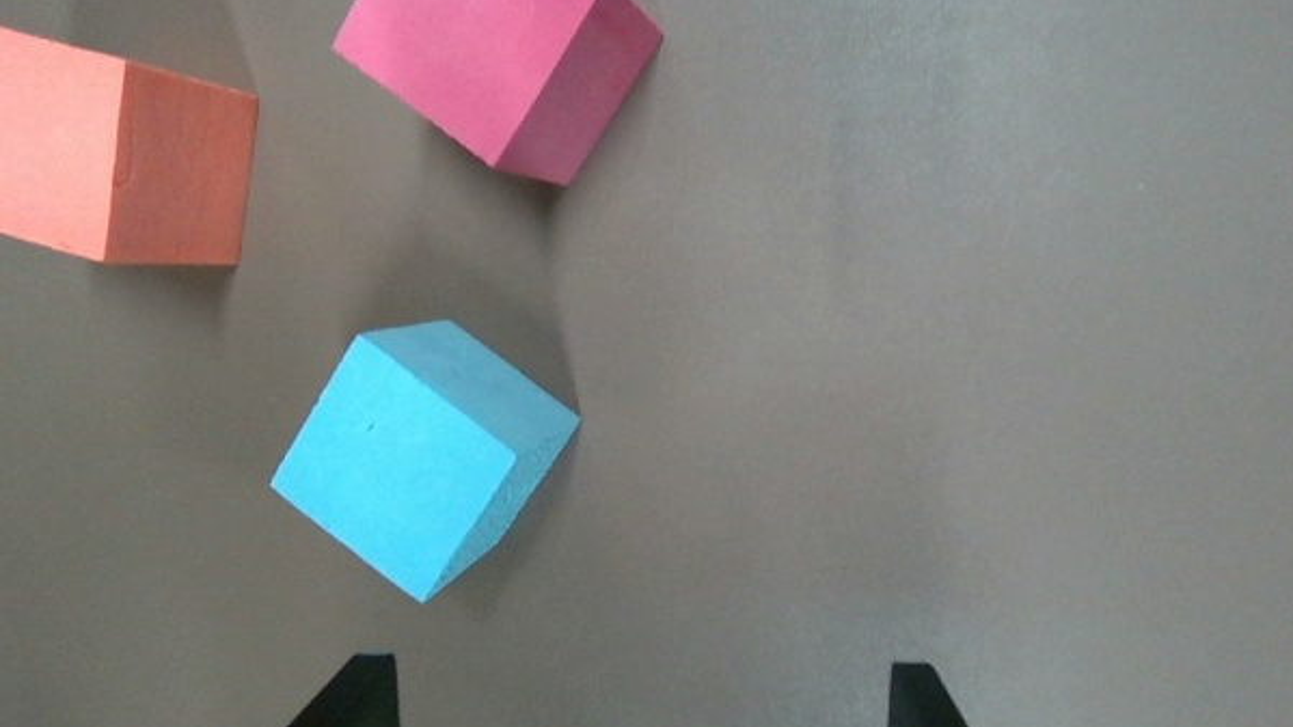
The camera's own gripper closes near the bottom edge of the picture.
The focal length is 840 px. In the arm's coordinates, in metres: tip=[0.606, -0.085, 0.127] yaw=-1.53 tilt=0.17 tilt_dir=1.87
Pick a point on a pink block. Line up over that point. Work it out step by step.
Pink block: at (482, 18)
Going straight down, the gripper lands at: (730, 516)
Gap right in the image ~ -0.057 m
Gap up in the image ~ 0.154 m
Image right, in the arm's axes = (cos(yaw), sin(yaw)) = (cos(-1.53), sin(-1.53)) = (0.041, -0.999)
Image up, in the arm's axes = (-sin(yaw), cos(yaw)) = (0.999, 0.041)
Move = gap right * image right + gap up * image up = -0.057 * (0.041, -0.999) + 0.154 * (0.999, 0.041) = (0.152, 0.063) m
New position = tip + move = (0.606, -0.085) + (0.152, 0.063) = (0.758, -0.022) m
Distance to move = sqrt(0.152**2 + 0.063**2) = 0.165 m
Already lined up (within 0.02 m)? 0.165 >= 0.02, so no
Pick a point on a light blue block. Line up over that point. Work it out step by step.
Light blue block: at (424, 445)
Going straight down, the gripper lands at: (730, 516)
Gap right in the image ~ -0.084 m
Gap up in the image ~ 0.036 m
Image right, in the arm's axes = (cos(yaw), sin(yaw)) = (cos(-1.53), sin(-1.53)) = (0.041, -0.999)
Image up, in the arm's axes = (-sin(yaw), cos(yaw)) = (0.999, 0.041)
Move = gap right * image right + gap up * image up = -0.084 * (0.041, -0.999) + 0.036 * (0.999, 0.041) = (0.033, 0.085) m
New position = tip + move = (0.606, -0.085) + (0.033, 0.085) = (0.639, 0.000) m
Distance to move = sqrt(0.033**2 + 0.085**2) = 0.091 m
Already lined up (within 0.02 m)? 0.091 >= 0.02, so no
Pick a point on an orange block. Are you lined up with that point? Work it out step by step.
Orange block: at (126, 154)
Going straight down, the gripper lands at: (730, 516)
Gap right in the image ~ -0.179 m
Gap up in the image ~ 0.125 m
Image right, in the arm's axes = (cos(yaw), sin(yaw)) = (cos(-1.53), sin(-1.53)) = (0.041, -0.999)
Image up, in the arm's axes = (-sin(yaw), cos(yaw)) = (0.999, 0.041)
Move = gap right * image right + gap up * image up = -0.179 * (0.041, -0.999) + 0.125 * (0.999, 0.041) = (0.118, 0.184) m
New position = tip + move = (0.606, -0.085) + (0.118, 0.184) = (0.724, 0.099) m
Distance to move = sqrt(0.118**2 + 0.184**2) = 0.219 m
Lined up (within 0.02 m)? 0.219 >= 0.02, so no
